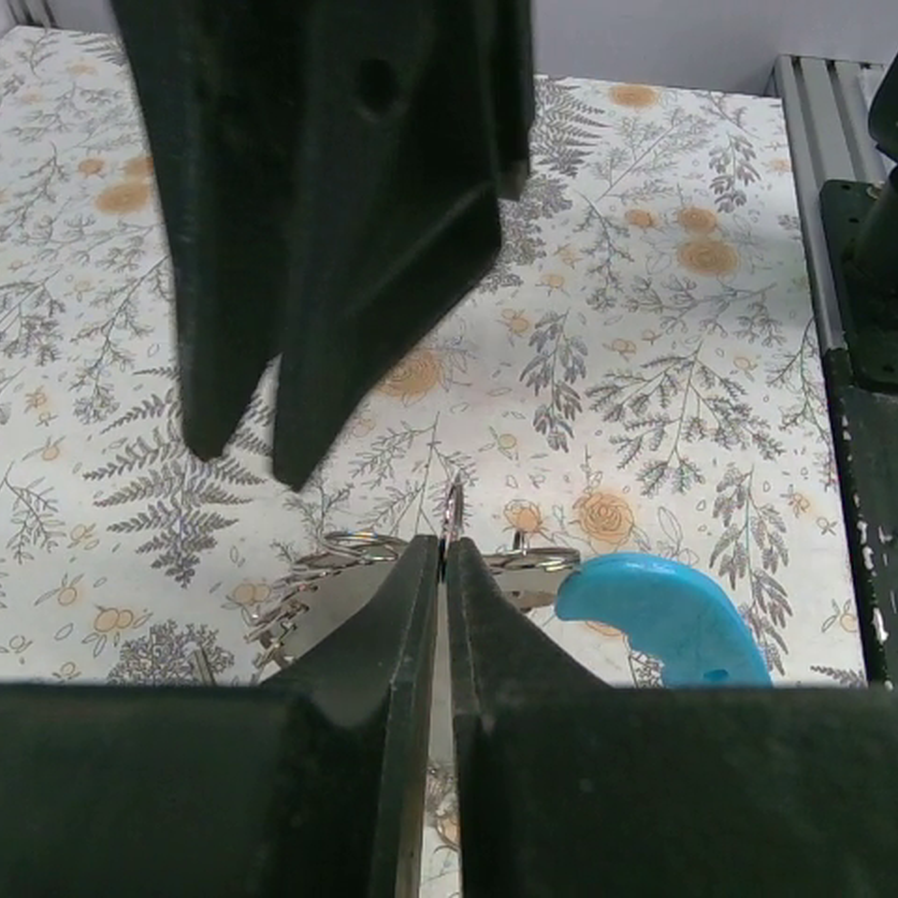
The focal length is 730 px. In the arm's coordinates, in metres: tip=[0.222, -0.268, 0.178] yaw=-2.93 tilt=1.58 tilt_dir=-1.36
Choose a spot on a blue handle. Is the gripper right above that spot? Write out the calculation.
Blue handle: at (680, 618)
Spot straight below the gripper: (448, 790)
Gap right in the picture ≈ 0.059 m
Gap up in the picture ≈ 0.005 m
Picture right, in the arm's axes = (cos(yaw), sin(yaw)) = (cos(-2.93), sin(-2.93)) = (-0.978, -0.210)
Picture up, in the arm's axes = (-sin(yaw), cos(yaw)) = (0.210, -0.978)
Move = gap right × picture right + gap up × picture up = 0.059 × (-0.978, -0.210) + 0.005 × (0.210, -0.978) = (-0.057, -0.017) m
Target = tip + move = (0.222, -0.268) + (-0.057, -0.017) = (0.165, -0.285) m
Distance to move = √((-0.057)² + (-0.017)²) = 0.059 m
Lined up (within 0.02 m)? 0.059 ≥ 0.02, so no
